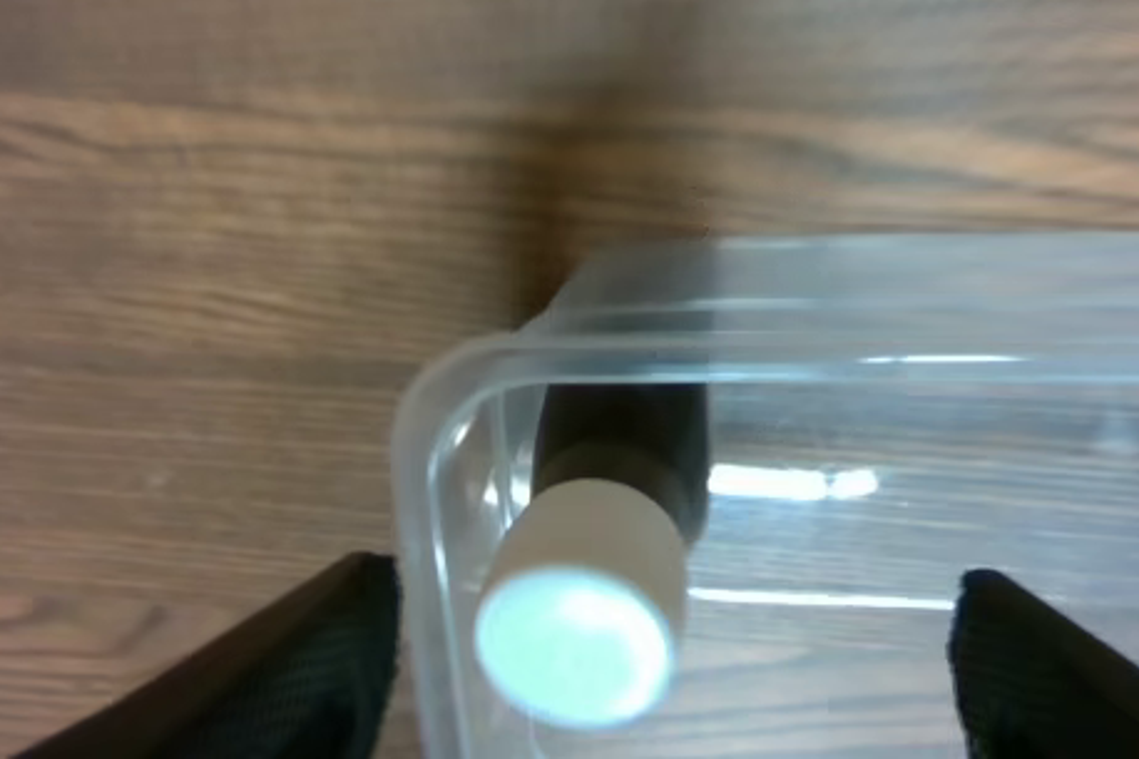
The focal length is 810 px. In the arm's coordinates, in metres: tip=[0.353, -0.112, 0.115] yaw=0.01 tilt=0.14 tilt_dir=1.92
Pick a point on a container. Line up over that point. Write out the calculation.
Container: at (1135, 419)
Going straight down, the gripper lands at: (681, 412)
Gap right in the picture ≈ 0.122 m
Gap up in the picture ≈ -0.033 m
Picture right, in the arm's axes = (cos(yaw), sin(yaw)) = (cos(0.01), sin(0.01)) = (1.000, 0.010)
Picture up, in the arm's axes = (-sin(yaw), cos(yaw)) = (-0.010, 1.000)
Move = gap right × picture right + gap up × picture up = 0.122 × (1.000, 0.010) + (-0.033) × (-0.010, 1.000) = (0.122, -0.032) m
New position = tip + move = (0.353, -0.112) + (0.122, -0.032) = (0.475, -0.144) m
Length of the move = √(0.122² + (-0.032)²) = 0.126 m
Lined up to begin with (within 0.02 m)? 0.126 ≥ 0.02, so no
